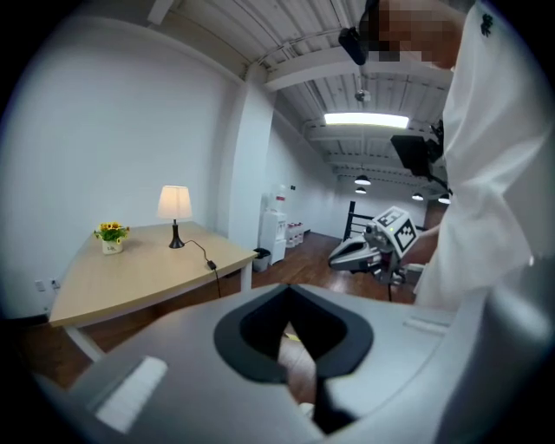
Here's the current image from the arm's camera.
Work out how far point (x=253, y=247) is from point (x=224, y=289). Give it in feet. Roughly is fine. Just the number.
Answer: 2
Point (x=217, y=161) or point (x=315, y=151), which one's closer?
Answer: point (x=217, y=161)
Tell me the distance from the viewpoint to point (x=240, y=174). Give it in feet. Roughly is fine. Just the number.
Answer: 5
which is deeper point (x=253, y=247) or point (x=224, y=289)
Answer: point (x=253, y=247)
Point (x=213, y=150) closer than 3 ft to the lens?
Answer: no
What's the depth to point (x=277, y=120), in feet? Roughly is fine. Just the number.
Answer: 7
